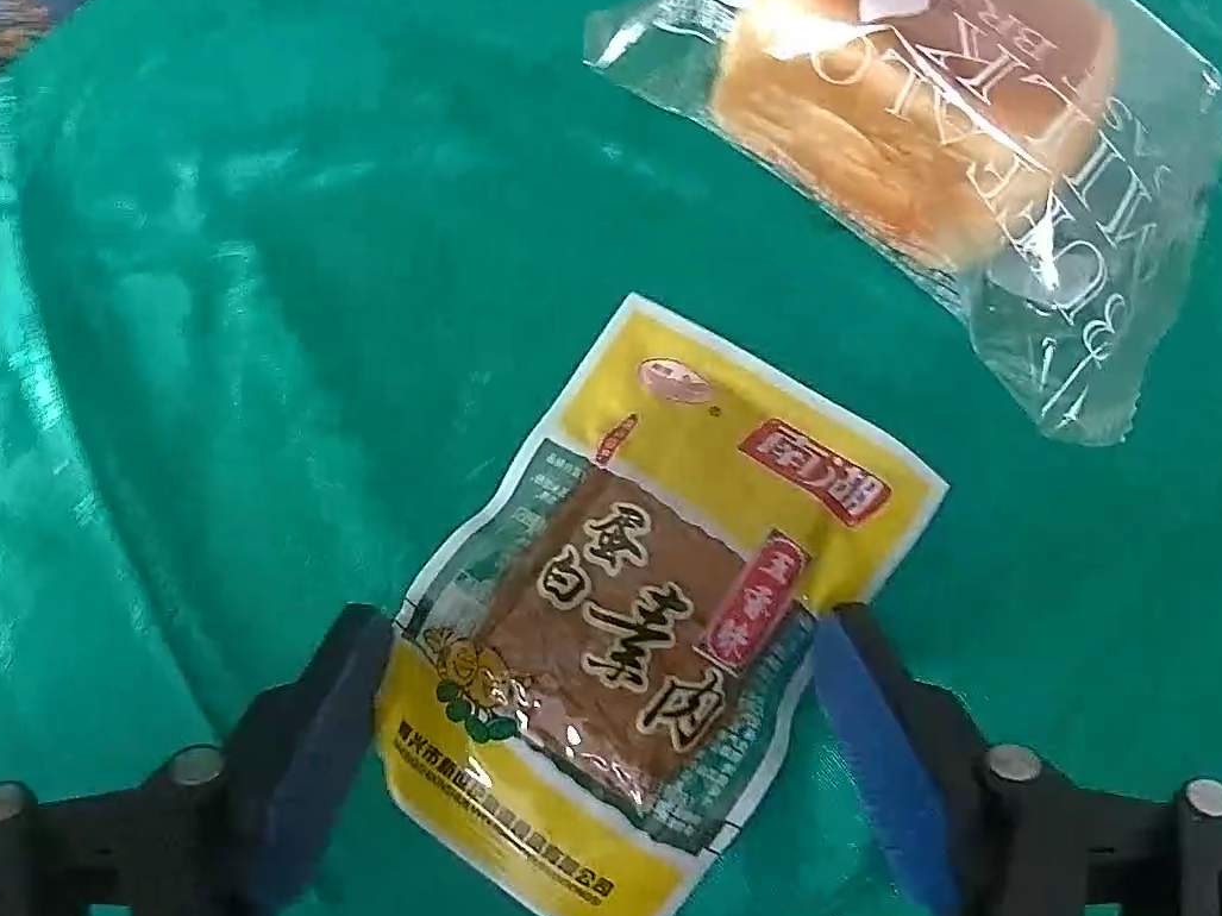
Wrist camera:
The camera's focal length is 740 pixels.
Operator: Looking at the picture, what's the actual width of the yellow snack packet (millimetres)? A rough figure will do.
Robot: 55mm
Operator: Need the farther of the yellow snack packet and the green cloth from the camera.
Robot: the green cloth
